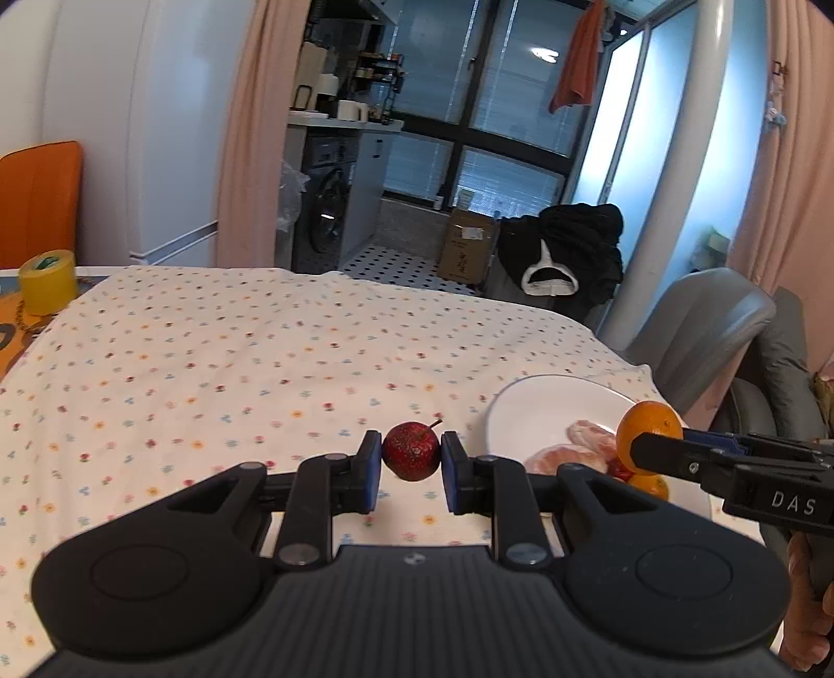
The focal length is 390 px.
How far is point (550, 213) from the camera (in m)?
1.191
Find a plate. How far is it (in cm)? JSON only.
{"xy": [531, 415], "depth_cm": 30.9}
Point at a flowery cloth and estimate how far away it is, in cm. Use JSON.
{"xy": [166, 377], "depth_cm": 27.2}
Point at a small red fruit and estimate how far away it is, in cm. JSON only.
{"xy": [409, 446], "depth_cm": 14.0}
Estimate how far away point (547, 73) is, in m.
2.079
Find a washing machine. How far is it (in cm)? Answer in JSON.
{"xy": [328, 163], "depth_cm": 160.0}
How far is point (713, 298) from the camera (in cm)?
89.7
